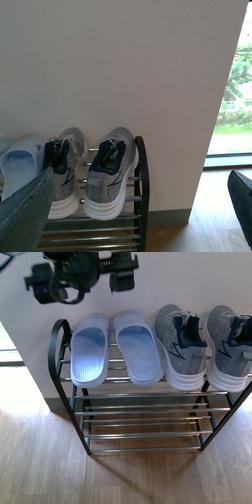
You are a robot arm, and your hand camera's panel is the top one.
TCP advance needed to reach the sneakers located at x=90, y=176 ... 255 millimetres
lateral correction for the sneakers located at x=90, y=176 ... left
